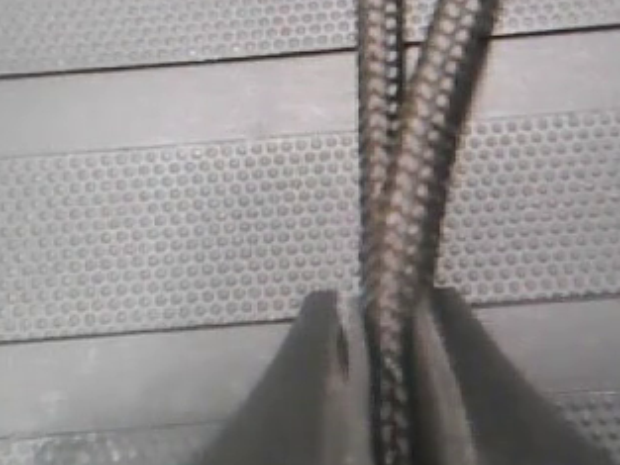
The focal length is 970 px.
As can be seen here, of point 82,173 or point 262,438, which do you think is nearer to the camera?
point 262,438

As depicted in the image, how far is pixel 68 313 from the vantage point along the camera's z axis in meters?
0.141

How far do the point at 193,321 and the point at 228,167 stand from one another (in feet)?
0.073

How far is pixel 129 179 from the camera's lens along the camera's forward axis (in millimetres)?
143

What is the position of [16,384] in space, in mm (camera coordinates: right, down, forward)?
(-40, 21, 141)

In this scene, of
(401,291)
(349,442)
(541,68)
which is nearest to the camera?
(349,442)

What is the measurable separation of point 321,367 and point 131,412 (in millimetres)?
50

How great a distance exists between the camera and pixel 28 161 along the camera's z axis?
0.478 ft

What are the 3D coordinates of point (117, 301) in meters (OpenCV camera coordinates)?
(-0.027, 0.009, 0.140)

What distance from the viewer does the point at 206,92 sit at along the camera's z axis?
144mm

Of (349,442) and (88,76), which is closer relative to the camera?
(349,442)

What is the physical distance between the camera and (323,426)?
85 millimetres

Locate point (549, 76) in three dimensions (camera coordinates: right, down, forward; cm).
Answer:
(3.5, -2.2, 13.7)

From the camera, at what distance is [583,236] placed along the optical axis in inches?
5.23

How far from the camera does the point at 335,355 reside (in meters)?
0.099

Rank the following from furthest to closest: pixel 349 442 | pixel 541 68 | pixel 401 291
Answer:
pixel 541 68 > pixel 401 291 > pixel 349 442

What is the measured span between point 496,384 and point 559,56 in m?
0.064

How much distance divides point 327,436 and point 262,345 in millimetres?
54

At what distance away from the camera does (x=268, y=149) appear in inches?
5.56

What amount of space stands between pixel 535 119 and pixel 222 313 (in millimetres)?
52

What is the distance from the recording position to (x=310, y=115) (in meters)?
0.141

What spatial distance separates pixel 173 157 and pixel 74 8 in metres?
0.028

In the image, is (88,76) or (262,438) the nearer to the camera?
(262,438)
